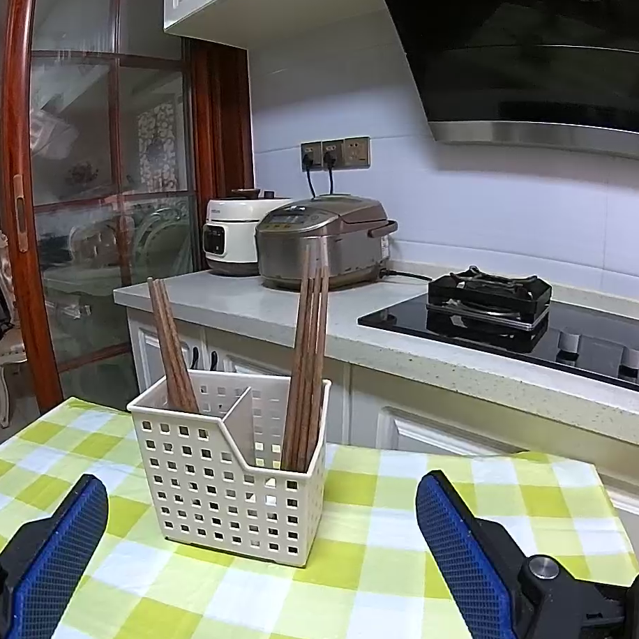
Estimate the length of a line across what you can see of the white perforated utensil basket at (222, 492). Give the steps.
Actual span ≈ 16.0 cm
Opposite edges: (217, 548), (231, 373)
Apparent span = √((231 - 217)² + (548 - 373)²) = 176 px
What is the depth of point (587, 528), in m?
0.332
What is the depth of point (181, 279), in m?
1.260
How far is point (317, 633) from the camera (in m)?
0.281
